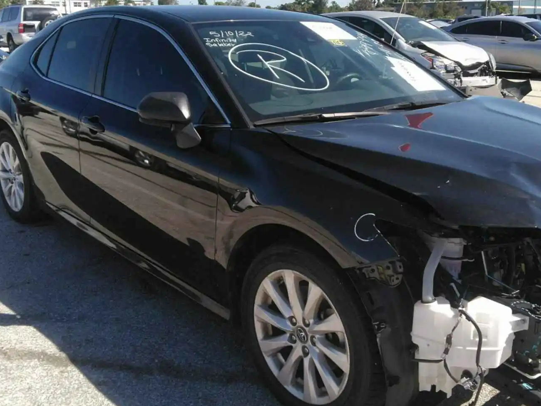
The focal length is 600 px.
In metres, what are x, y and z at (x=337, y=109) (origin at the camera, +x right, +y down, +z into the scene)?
(0.34, -0.47, 2.97)

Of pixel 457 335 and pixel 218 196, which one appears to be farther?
pixel 218 196

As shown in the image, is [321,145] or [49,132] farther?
[49,132]

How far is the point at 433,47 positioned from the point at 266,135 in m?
9.09

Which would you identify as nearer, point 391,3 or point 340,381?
point 340,381

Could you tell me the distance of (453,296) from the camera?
2071 mm

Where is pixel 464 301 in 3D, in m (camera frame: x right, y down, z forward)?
(0.67, 0.34, 2.06)

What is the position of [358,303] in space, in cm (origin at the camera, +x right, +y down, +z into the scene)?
(33, 37, 221)

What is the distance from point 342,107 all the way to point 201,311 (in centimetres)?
148

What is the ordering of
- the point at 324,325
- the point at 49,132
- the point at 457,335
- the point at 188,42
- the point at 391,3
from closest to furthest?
the point at 457,335, the point at 324,325, the point at 188,42, the point at 49,132, the point at 391,3

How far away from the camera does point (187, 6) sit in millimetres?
3724

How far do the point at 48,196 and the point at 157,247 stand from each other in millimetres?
1516

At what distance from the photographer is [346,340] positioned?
2296 mm

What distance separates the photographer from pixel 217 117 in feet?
9.17

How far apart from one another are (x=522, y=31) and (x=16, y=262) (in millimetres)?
14468

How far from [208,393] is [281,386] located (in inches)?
15.6

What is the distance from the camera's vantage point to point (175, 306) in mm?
3670

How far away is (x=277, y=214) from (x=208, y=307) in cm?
80

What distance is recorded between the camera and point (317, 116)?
2850 mm

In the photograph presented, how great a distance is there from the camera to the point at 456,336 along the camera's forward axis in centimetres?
202

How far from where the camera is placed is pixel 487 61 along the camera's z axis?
35.9ft

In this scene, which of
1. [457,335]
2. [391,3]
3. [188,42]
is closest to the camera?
[457,335]

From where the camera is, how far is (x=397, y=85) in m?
3.36
